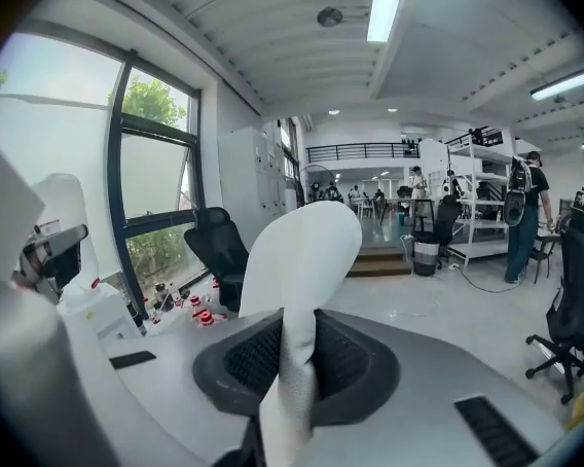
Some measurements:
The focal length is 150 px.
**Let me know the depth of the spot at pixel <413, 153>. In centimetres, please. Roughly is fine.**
~503 cm

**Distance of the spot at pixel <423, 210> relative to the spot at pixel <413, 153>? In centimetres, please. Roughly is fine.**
~452 cm

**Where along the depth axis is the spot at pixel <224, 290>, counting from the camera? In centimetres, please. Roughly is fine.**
~103 cm

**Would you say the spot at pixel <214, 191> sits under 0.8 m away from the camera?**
no

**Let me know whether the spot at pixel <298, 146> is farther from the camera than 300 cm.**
yes

